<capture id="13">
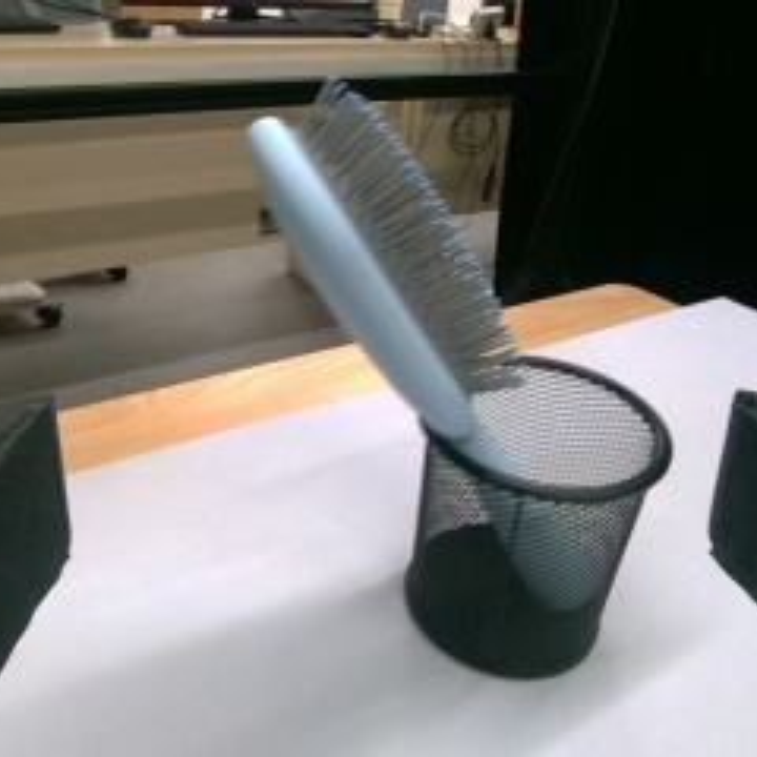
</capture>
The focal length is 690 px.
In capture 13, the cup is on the right.
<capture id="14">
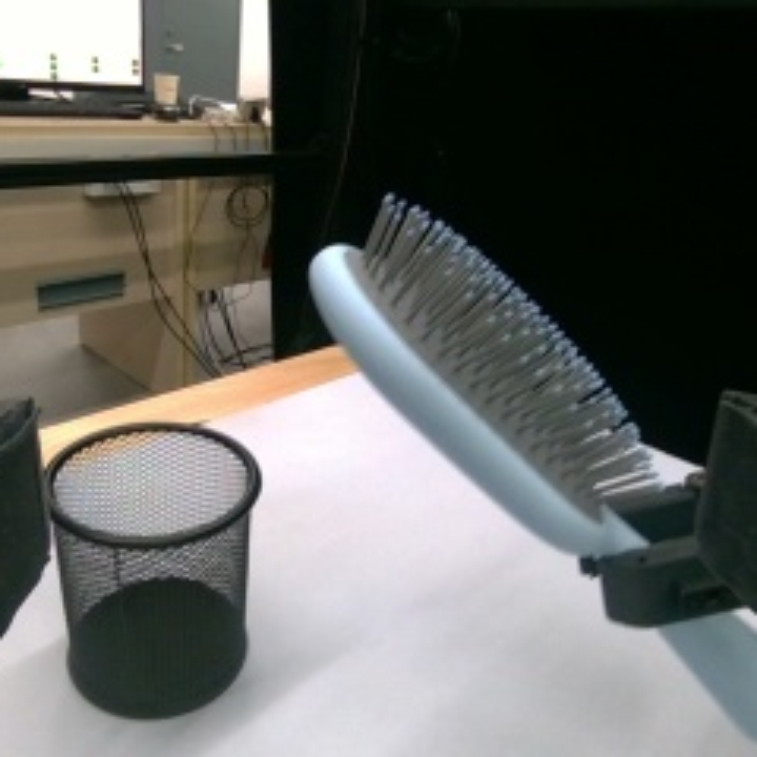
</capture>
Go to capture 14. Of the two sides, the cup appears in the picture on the left.
